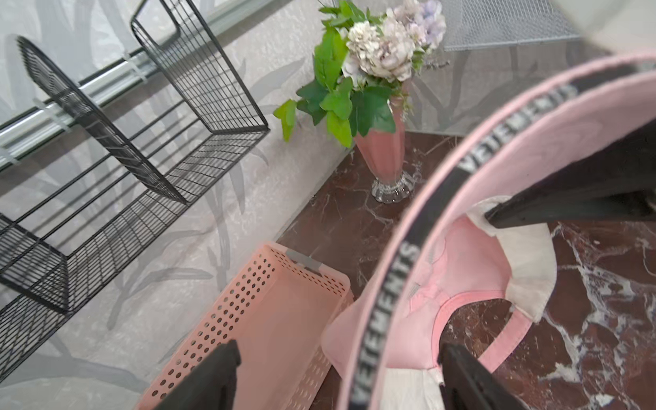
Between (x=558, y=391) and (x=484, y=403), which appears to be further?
(x=558, y=391)

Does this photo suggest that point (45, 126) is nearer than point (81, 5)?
Yes

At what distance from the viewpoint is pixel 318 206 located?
645mm

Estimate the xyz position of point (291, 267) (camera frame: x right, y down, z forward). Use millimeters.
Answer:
(-67, 110, 502)

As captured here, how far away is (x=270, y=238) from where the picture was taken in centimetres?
65.2

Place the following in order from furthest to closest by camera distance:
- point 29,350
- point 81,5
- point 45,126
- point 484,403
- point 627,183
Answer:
point 81,5 > point 45,126 > point 29,350 > point 627,183 > point 484,403

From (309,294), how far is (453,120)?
0.545m

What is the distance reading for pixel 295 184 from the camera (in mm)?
678

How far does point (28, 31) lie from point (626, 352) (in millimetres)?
780

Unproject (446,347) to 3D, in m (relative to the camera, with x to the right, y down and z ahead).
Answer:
(0.040, 0.045, 0.087)

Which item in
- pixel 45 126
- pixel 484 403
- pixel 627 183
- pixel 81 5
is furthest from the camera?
pixel 81 5

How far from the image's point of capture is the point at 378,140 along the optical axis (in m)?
0.464

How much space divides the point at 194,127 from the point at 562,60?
0.673 metres

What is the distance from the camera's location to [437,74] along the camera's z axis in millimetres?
636

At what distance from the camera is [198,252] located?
1.745 ft

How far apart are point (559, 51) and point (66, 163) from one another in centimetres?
80.8

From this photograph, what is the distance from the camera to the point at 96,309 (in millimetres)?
431

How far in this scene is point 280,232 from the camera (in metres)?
0.654

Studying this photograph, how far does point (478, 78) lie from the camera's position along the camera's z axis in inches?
23.02

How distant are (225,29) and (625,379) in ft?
2.263

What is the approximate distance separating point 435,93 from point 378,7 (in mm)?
234

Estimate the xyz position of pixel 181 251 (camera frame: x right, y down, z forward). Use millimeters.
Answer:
(-273, 82, 508)

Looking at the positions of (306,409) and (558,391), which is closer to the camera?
(558,391)
